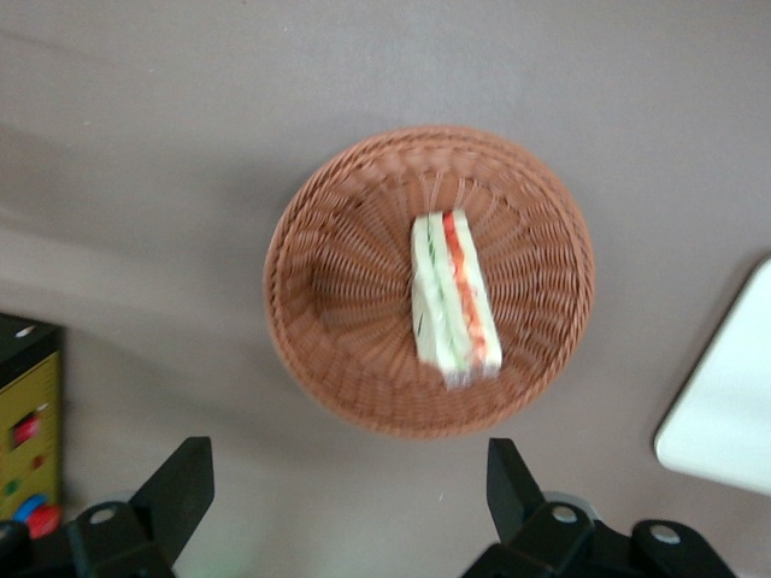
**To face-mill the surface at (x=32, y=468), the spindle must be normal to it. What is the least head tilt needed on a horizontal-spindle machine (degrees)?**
1

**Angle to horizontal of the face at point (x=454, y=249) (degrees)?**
53

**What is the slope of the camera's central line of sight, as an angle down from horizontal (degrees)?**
71

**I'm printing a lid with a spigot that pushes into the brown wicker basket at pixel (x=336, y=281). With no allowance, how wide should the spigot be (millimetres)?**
273

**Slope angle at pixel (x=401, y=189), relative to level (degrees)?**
2

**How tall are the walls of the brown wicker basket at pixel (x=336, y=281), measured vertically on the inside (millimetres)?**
43

